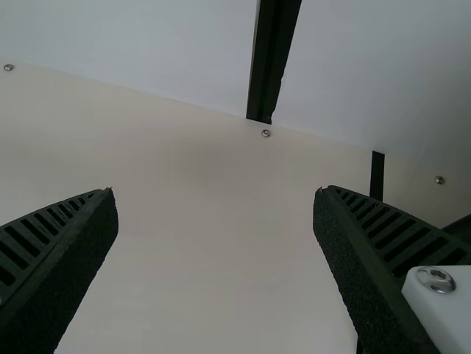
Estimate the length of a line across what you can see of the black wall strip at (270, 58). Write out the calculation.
Physical size ≈ 4.2 cm
Endpoints: (252, 54), (286, 62)
Size in the image = √((286 - 252)² + (62 - 54)²) = 35 px
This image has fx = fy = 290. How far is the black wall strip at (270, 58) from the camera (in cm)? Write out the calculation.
Distance from the camera = focal length × physical size / size in the image = 290 × 4.2 / 35 = 34.8 cm
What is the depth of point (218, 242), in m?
0.356
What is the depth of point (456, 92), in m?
0.310
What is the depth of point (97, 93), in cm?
45.4
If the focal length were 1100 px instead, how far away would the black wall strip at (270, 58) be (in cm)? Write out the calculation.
Distance from the camera = focal length × physical size / size in the image = 1100 × 4.2 / 35 = 132.0 cm
